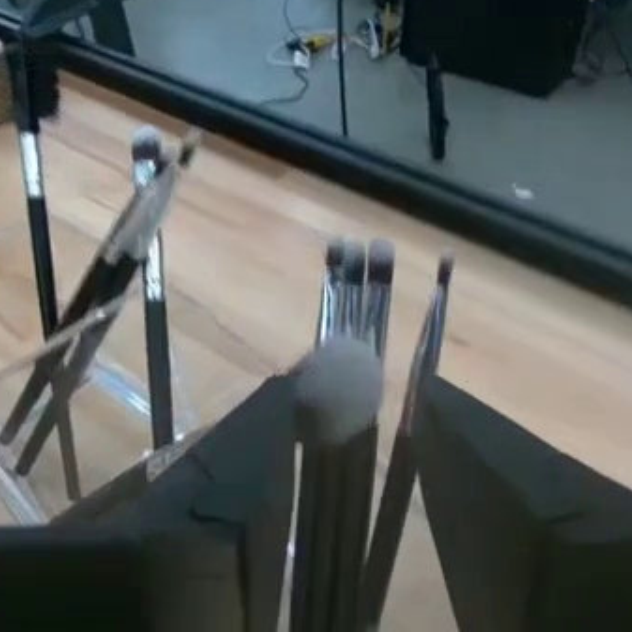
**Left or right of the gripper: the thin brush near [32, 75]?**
left

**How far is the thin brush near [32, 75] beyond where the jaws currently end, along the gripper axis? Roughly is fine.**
11 cm

